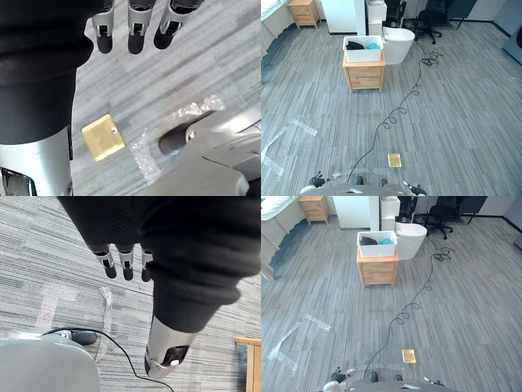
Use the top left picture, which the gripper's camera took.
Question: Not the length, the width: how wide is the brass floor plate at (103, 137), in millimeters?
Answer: roughly 120 millimeters

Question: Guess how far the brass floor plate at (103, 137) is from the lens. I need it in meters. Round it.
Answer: That's 0.65 meters.

